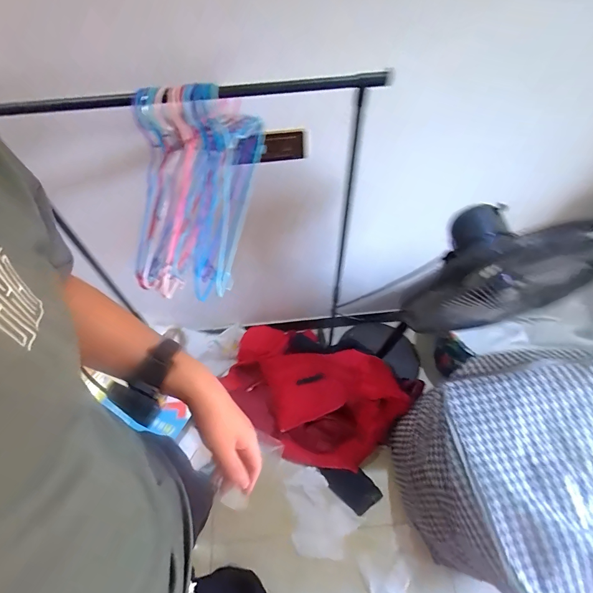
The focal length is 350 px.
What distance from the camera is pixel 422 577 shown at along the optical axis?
1134mm

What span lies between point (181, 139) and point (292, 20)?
40.7 centimetres

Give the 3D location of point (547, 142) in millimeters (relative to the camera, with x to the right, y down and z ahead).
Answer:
(379, -232, 530)

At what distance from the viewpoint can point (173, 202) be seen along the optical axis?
1.860 feet

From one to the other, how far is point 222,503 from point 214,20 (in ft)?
4.81

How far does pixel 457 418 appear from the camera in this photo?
846 mm

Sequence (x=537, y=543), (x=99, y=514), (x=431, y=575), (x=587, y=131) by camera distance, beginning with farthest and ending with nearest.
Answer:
1. (x=431, y=575)
2. (x=537, y=543)
3. (x=587, y=131)
4. (x=99, y=514)

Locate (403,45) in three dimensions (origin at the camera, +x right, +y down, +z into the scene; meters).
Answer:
(0.144, -0.339, 0.474)

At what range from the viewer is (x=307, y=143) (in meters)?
0.79

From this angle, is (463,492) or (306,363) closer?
(463,492)

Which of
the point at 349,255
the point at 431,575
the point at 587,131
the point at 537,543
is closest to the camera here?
the point at 587,131

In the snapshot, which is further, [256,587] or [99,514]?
[256,587]

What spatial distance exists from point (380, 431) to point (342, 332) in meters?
0.50

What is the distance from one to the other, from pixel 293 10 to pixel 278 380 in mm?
1136

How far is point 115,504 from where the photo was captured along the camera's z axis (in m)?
0.32

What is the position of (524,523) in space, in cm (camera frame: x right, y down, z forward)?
(47.9, 47.6, 73.6)

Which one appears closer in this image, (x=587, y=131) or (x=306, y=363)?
(x=587, y=131)

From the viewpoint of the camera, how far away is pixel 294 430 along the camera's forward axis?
132.0cm

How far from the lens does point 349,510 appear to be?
1221 mm

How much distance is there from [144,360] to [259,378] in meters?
0.99

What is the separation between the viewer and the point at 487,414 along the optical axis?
0.84m

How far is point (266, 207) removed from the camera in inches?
38.69

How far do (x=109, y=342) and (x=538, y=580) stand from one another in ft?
3.04
